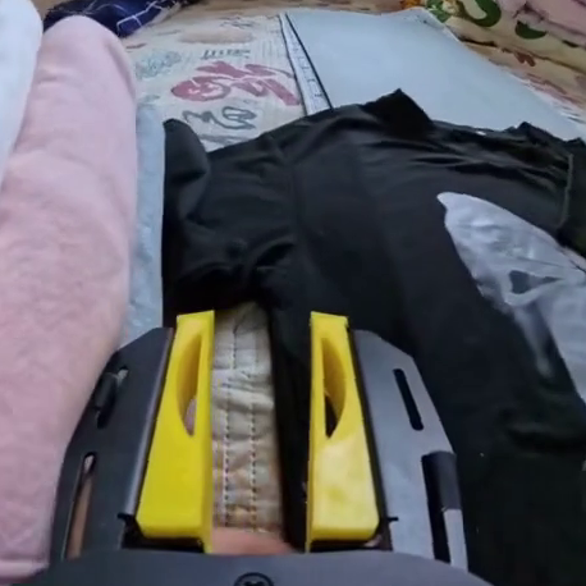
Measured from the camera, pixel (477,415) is 0.188 metres away.
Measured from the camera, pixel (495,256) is 0.277 metres away.
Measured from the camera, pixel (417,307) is 0.240 metres away.
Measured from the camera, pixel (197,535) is 0.057 metres away.
